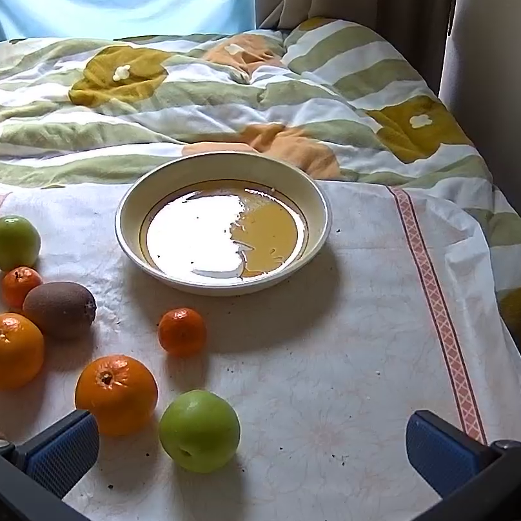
Q1. What's the length of the vector from the green apple at x=200, y=429 to the cream bowl at x=247, y=167?
A1. It comes to 31.0 centimetres.

Q2. how wide the green apple at x=200, y=429 is?
A2. The green apple at x=200, y=429: about 5.1 centimetres.

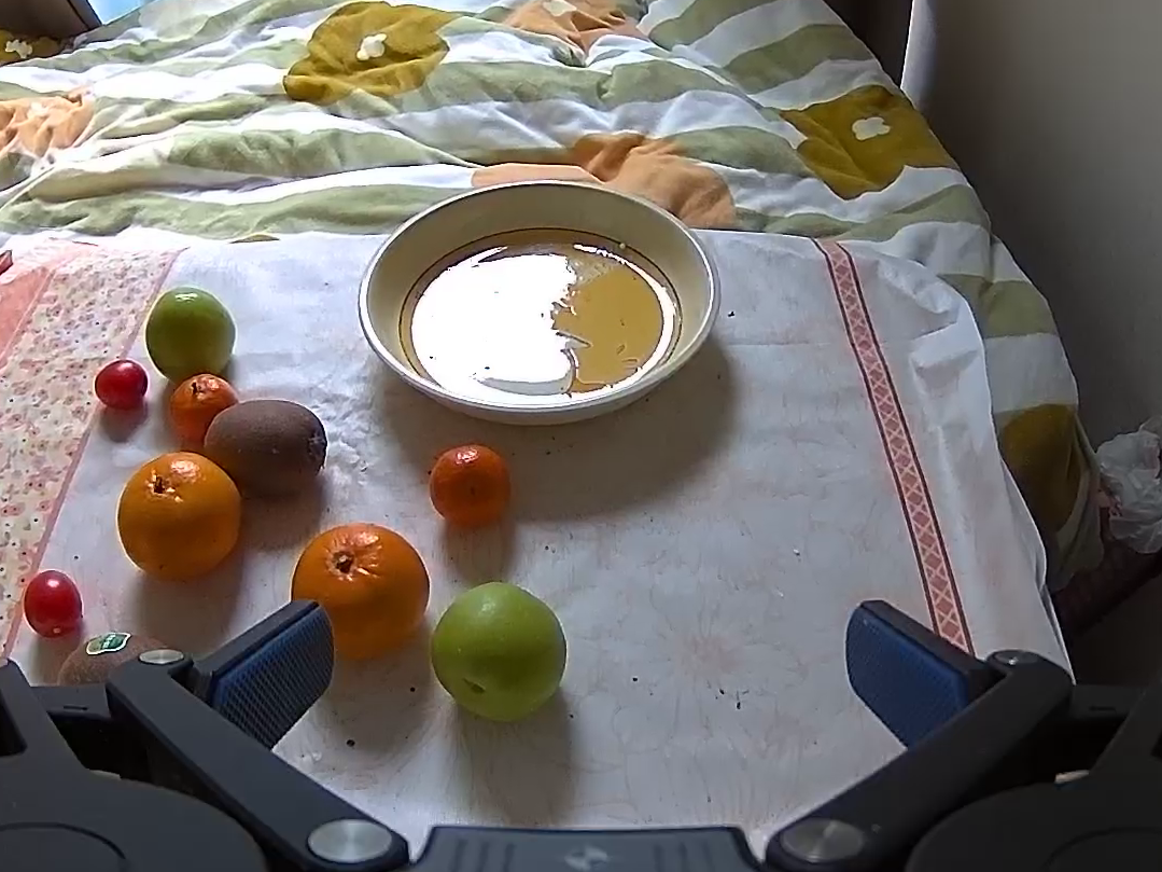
Q3. What's the length of the vector from the green apple at x=497, y=648 to the bowl at x=461, y=312?
A3. It comes to 23.1 centimetres.

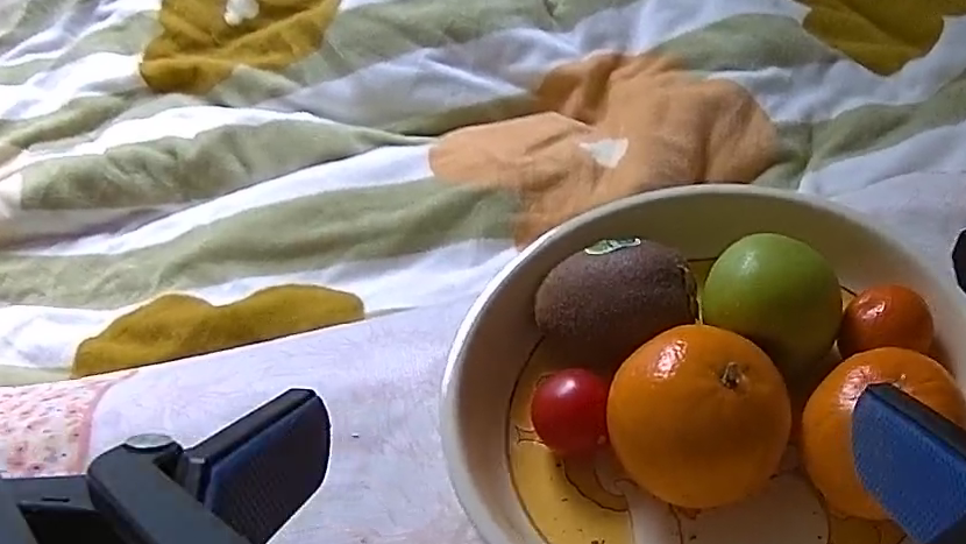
Q4. What's the length of the vector from the green apple at x=767, y=288 to the small red tomato at x=574, y=398?
A4. It comes to 7.8 centimetres.

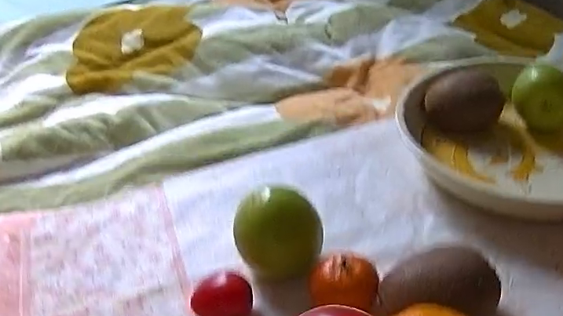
Q5. What's the length of the vector from the green fruit at x=276, y=221 to the small red tomato at x=224, y=296?
A5. It comes to 5.1 centimetres.

